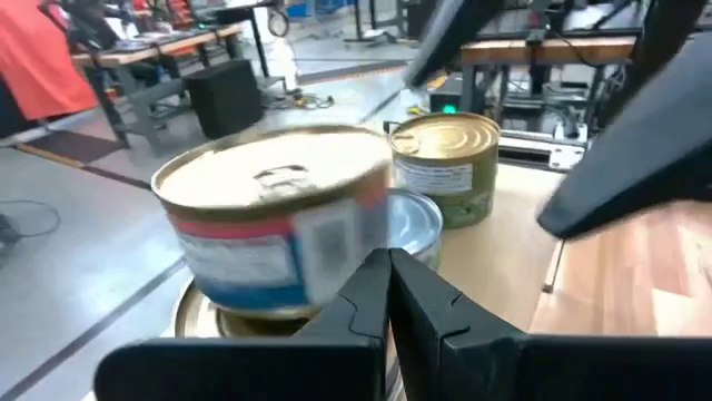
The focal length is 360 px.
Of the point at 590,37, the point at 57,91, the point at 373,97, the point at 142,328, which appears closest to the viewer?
the point at 590,37

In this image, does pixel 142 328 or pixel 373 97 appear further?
pixel 373 97

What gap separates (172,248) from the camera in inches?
78.80

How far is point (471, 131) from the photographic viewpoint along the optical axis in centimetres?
28.6

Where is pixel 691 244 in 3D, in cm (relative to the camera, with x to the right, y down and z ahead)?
(39.4, 4.9, 42.2)

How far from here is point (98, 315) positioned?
1664 millimetres

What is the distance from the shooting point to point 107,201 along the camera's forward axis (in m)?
2.56

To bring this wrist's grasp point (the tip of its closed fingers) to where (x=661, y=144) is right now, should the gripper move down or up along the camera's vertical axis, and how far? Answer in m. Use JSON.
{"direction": "up", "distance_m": 0.030}

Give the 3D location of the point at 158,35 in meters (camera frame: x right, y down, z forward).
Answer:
(-1.805, -1.520, 3.225)

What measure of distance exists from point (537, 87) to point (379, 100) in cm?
149.2

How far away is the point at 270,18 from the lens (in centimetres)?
412.3

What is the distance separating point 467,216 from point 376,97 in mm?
3383

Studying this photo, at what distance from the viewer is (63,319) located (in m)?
1.67

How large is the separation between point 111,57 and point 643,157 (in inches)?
135.98

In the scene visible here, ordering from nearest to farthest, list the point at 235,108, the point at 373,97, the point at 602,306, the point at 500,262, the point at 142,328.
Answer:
the point at 500,262 < the point at 602,306 < the point at 142,328 < the point at 235,108 < the point at 373,97

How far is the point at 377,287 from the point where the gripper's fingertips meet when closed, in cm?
3.3

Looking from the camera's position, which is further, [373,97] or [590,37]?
[373,97]

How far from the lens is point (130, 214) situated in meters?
2.38

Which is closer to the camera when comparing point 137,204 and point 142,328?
point 142,328

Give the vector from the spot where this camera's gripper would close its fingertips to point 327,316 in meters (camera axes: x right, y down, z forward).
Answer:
(-0.016, 0.001, -0.044)

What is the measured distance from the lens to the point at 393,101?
10.954 ft

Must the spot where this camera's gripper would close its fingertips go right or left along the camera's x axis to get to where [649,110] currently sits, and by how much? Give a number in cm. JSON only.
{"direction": "right", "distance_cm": 4.8}

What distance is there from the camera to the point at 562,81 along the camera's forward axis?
247.8 centimetres

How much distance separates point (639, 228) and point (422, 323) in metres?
0.52

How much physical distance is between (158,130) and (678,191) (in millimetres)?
4174

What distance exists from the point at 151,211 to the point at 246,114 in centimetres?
131.9

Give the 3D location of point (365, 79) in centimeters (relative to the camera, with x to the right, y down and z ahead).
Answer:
(8.1, -139.6, 406.4)
